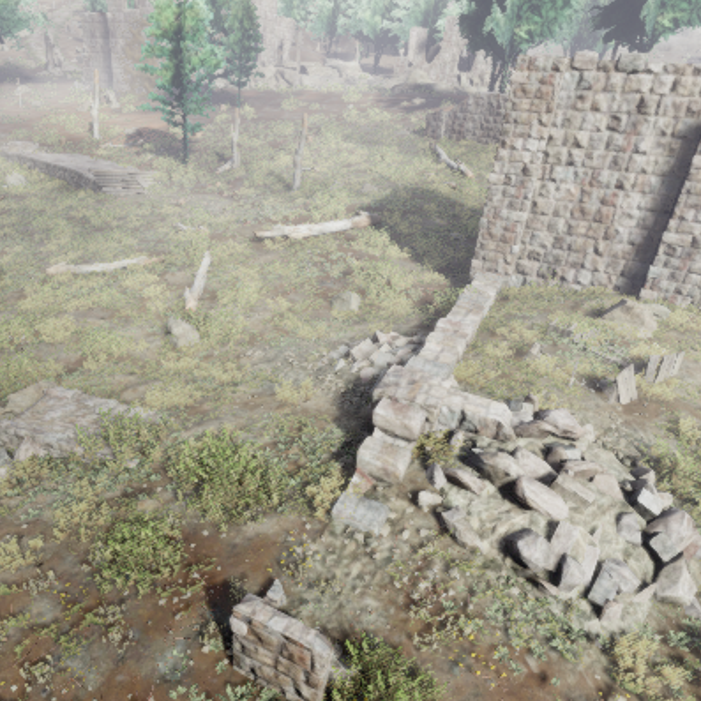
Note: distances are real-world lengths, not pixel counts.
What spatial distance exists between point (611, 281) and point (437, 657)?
47.2 ft

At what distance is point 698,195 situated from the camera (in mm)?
16769

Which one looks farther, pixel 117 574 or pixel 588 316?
pixel 588 316

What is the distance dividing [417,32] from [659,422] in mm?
73811

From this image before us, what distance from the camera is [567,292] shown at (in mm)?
18978

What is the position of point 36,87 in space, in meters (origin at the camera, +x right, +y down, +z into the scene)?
(-33.95, -27.94, 61.50)

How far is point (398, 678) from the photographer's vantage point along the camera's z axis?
692 cm

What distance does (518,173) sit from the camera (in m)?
18.2

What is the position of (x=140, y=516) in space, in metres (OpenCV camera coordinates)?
(-3.62, 2.86, 9.14)

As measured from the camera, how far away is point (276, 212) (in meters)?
26.1

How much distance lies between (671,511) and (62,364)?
14375 millimetres

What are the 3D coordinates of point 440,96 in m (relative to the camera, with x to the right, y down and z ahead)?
(7.07, -20.46, 50.10)

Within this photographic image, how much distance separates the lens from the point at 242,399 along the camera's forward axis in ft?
42.4

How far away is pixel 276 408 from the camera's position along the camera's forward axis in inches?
489

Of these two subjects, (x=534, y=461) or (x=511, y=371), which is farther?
(x=511, y=371)

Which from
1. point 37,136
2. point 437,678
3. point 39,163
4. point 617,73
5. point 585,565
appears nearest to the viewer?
point 437,678

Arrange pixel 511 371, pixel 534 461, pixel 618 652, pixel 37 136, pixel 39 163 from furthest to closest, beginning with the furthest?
pixel 37 136 > pixel 39 163 > pixel 511 371 > pixel 534 461 > pixel 618 652

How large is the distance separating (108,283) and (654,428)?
54.5 ft

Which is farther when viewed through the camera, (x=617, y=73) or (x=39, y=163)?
(x=39, y=163)

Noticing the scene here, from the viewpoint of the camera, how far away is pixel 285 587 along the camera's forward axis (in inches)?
322

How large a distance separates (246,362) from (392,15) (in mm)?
78811

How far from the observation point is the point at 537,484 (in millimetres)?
9378

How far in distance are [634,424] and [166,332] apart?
40.7 ft
